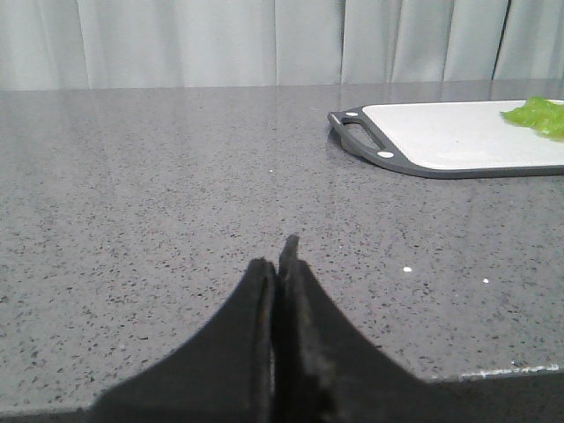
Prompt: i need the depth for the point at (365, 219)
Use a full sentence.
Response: In this image, the depth of the point at (365, 219) is roughly 31.6 centimetres.

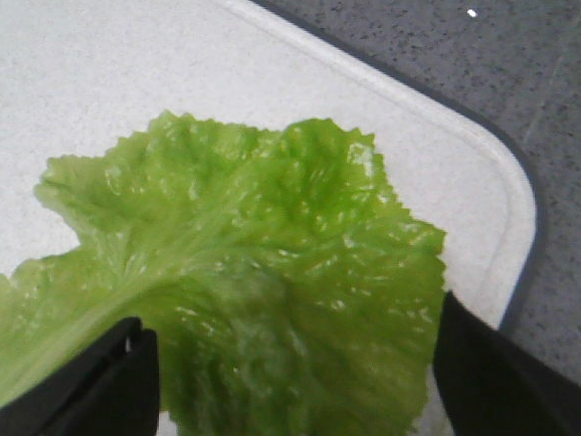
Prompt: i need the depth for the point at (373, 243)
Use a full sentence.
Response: In this image, the depth of the point at (373, 243) is roughly 14.9 centimetres.

